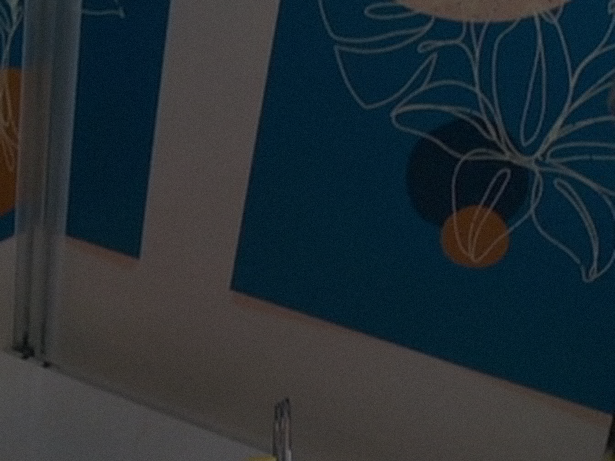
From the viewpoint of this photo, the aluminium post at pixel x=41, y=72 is 0.734 m away.
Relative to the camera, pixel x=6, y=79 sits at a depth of 0.708 m.
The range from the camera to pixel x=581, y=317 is 0.672 m.
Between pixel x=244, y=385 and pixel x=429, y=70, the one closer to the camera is pixel x=429, y=70.
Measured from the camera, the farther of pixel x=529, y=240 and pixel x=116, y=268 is pixel x=116, y=268.
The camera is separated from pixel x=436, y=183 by 0.674 m.
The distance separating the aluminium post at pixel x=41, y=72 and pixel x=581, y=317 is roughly 0.585 m.
